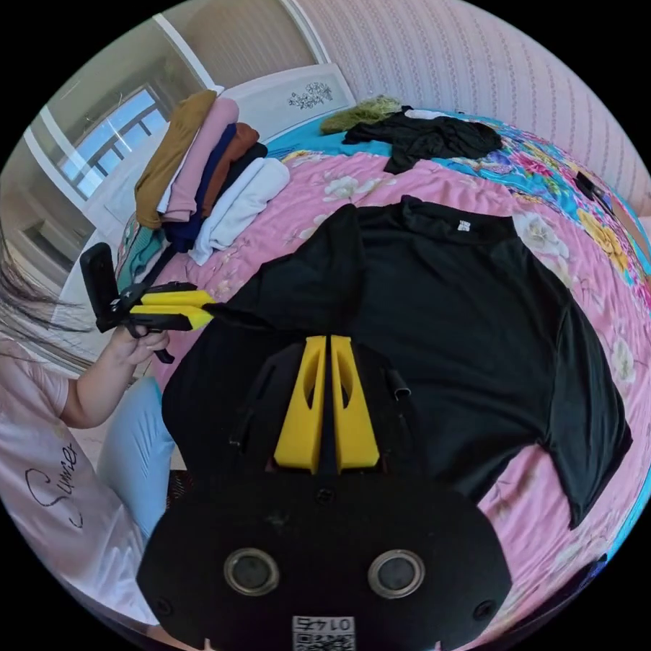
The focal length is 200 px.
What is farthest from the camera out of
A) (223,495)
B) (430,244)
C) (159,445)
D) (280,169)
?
(280,169)

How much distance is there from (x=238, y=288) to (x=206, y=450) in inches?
11.38

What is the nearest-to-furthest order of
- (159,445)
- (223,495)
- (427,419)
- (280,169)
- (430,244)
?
1. (223,495)
2. (427,419)
3. (430,244)
4. (159,445)
5. (280,169)

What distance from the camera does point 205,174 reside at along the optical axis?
1.120 feet

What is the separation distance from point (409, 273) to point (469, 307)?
95 mm

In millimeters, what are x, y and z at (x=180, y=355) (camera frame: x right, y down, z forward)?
(-303, 59, 356)

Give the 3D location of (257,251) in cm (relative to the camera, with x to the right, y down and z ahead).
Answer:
(-14.7, -15.9, 40.7)

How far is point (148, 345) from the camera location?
0.22m

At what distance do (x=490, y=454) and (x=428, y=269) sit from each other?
0.24 metres

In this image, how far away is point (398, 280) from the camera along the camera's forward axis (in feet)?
0.88

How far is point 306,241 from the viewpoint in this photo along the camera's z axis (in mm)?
346

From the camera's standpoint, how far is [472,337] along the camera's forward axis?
0.20 m

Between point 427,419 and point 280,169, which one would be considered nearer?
point 427,419

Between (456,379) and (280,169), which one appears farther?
(280,169)

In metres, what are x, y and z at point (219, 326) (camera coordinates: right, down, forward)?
(-0.180, 0.000, 0.316)

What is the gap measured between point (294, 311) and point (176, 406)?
26.7 cm

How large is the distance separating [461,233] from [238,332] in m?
0.38

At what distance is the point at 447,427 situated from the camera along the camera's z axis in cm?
16.8

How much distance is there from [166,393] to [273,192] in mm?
553

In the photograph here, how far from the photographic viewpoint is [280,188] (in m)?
0.50

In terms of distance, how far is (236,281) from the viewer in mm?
377

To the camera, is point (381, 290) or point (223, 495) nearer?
point (223, 495)

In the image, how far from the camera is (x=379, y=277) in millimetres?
279
